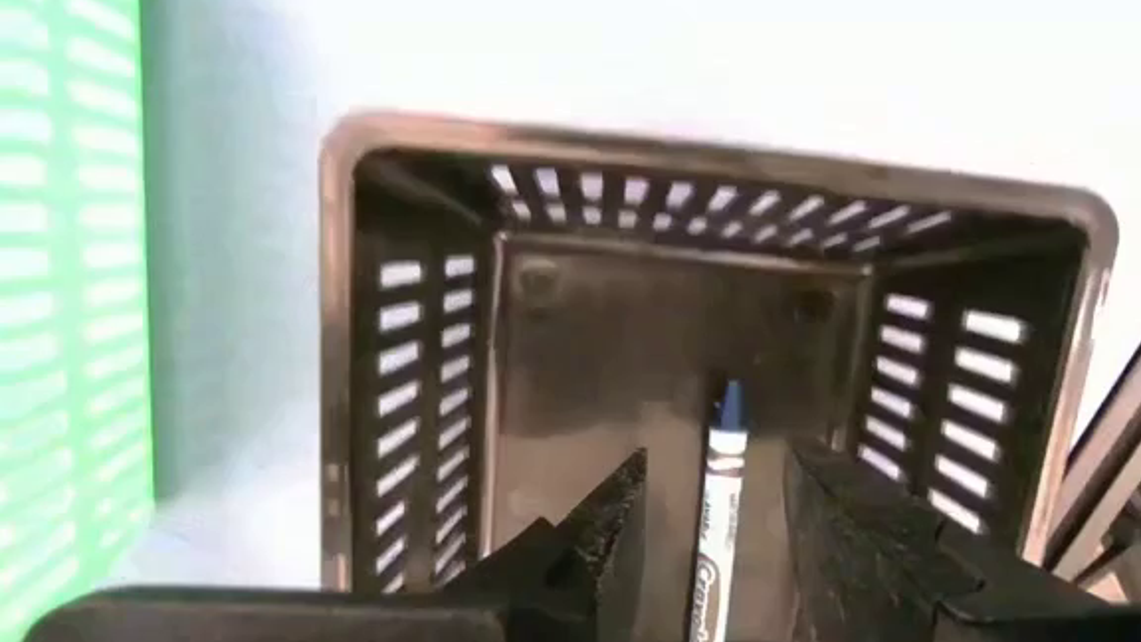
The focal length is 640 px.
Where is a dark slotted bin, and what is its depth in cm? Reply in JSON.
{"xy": [565, 268], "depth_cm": 14.3}
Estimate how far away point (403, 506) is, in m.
0.12
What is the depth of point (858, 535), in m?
0.07
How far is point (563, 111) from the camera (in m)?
0.14
